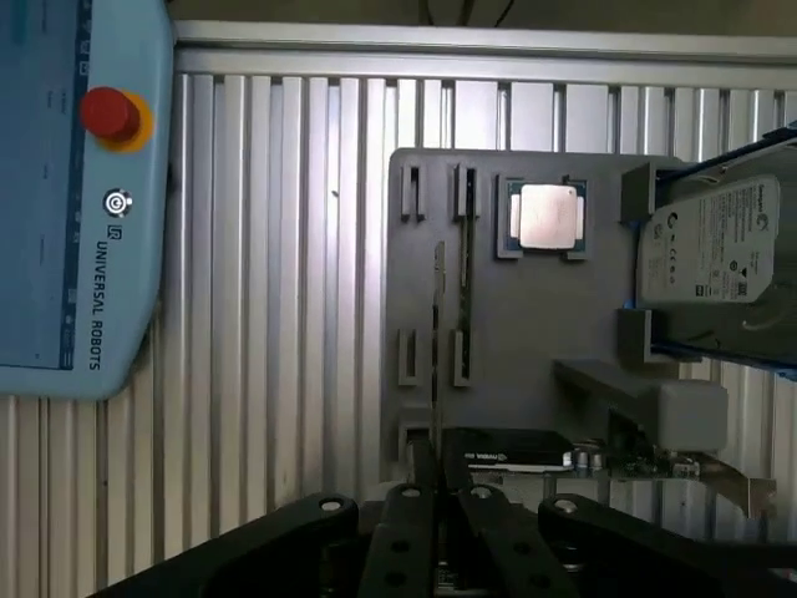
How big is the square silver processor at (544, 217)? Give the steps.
True size ≈ 4.9 cm
Opposite edges: (511, 217), (583, 217)
Size in the image = 583 - 511 = 72 px
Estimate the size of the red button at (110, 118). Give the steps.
True size ≈ 2.9 cm
Opposite edges: (110, 87), (110, 140)
Size in the image = 140 - 87 = 53 px
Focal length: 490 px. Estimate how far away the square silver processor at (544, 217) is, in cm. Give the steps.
Distance = focal length × true size / size in the image = 490 × 4.9 / 72 = 33.3 cm
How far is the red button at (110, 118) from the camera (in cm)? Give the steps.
Distance = focal length × true size / size in the image = 490 × 2.9 / 53 = 26.8 cm
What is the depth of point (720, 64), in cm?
35.2
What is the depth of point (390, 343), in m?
0.339
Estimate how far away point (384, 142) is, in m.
0.344
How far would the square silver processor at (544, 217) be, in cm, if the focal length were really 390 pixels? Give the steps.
Distance = focal length × true size / size in the image = 390 × 4.9 / 72 = 26.5 cm
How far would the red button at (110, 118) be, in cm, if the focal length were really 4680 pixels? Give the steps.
Distance = focal length × true size / size in the image = 4680 × 2.9 / 53 = 256.1 cm
